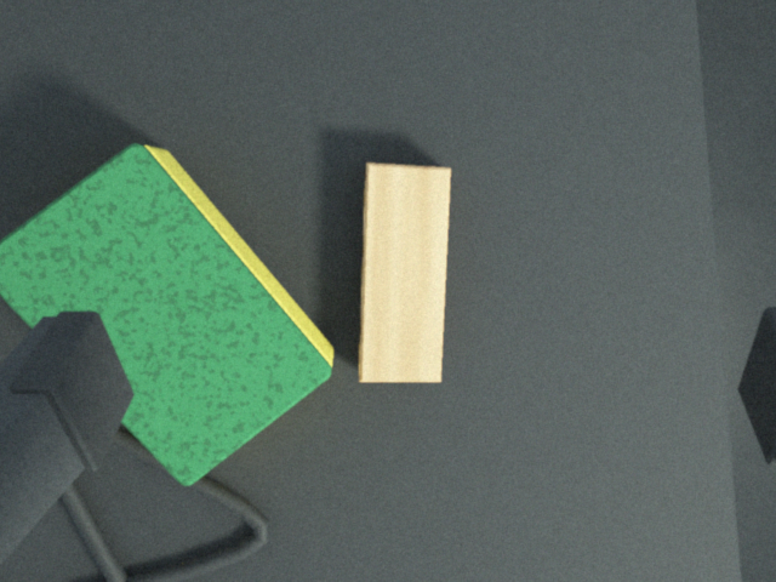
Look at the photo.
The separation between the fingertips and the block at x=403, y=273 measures 111 millimeters.
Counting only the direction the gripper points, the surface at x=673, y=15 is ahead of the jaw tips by 167 millimeters.
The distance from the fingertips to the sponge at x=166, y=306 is 117 millimeters.
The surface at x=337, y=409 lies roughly 138 millimeters from the fingertips.
